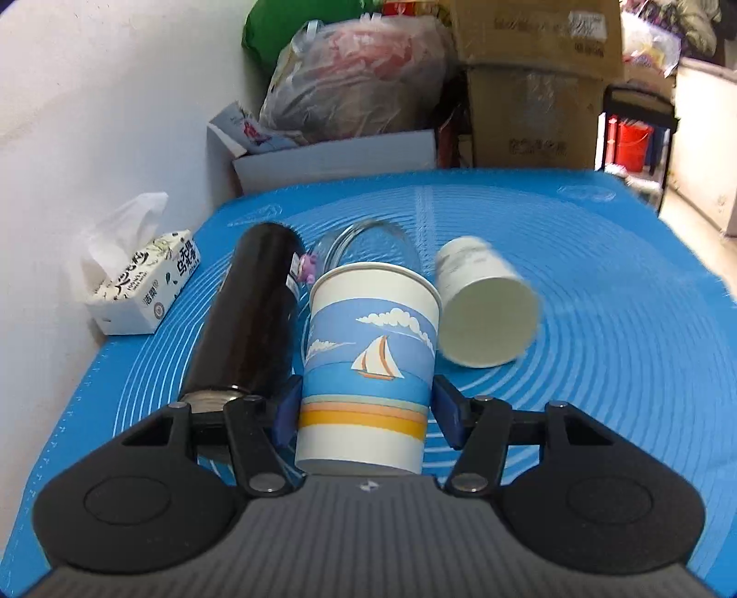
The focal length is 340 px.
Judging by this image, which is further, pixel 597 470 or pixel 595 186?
pixel 595 186

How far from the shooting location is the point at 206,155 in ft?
1.710

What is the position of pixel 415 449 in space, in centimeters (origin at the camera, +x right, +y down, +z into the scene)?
(1.7, 5.6, 12.0)

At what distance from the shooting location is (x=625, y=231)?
1.046 ft

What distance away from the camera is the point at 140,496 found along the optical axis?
0.046m

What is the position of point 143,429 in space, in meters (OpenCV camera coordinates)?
(-0.062, 0.036, 0.074)

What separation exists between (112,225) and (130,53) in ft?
0.887

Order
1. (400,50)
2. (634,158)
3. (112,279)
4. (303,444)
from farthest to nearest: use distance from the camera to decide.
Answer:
(634,158) > (400,50) > (112,279) > (303,444)

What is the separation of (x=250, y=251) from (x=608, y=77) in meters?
0.542

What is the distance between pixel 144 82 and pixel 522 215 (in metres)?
0.554

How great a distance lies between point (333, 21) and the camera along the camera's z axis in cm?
50.8

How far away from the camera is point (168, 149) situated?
0.425 m

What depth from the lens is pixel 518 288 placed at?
18.7cm

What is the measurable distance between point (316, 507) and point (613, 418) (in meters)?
0.201

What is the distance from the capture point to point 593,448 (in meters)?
0.062

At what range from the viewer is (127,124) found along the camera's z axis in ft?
1.091

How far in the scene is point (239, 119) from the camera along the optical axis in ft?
1.550

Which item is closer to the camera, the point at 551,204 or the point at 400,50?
the point at 551,204

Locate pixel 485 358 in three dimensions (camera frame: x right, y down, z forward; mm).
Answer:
(75, 38, 215)

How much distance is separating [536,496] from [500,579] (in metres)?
0.021

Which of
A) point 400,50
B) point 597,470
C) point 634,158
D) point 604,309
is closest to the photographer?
point 597,470

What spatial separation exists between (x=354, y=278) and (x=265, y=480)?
0.315 feet
